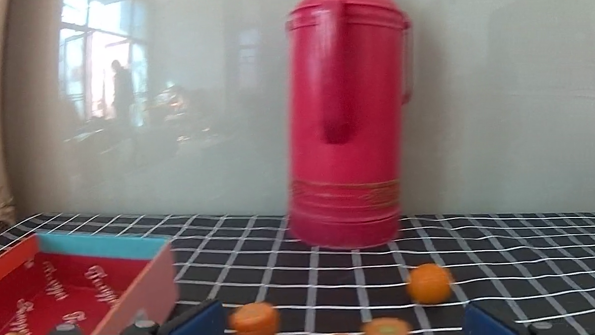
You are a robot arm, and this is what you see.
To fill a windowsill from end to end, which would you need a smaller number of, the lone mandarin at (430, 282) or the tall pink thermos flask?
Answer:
The tall pink thermos flask
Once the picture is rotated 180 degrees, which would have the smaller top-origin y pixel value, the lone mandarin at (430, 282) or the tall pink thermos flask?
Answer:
The lone mandarin
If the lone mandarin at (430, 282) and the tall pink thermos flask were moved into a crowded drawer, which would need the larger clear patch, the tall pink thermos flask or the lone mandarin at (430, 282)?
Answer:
The tall pink thermos flask
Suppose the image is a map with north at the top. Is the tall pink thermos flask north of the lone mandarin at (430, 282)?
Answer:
Yes
